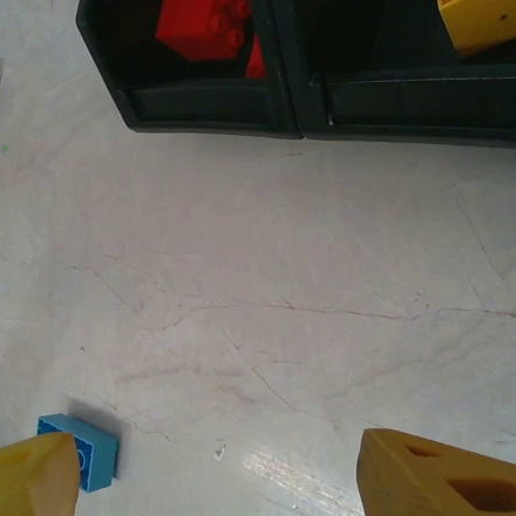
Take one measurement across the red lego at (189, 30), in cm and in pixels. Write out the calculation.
Real span ≈ 4.9 cm
Edge pixels: (157, 30), (243, 30)
Span in pixels = 243 − 157 = 86 px
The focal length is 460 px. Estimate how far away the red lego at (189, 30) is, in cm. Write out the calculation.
Depth = focal length × real span ÷ span in pixels = 460 × 4.9 ÷ 86 = 26.2 cm
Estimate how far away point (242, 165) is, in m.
0.263
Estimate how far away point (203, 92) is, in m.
0.227
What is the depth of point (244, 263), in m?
0.257
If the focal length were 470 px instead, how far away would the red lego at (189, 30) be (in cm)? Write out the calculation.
Depth = focal length × real span ÷ span in pixels = 470 × 4.9 ÷ 86 = 26.8 cm
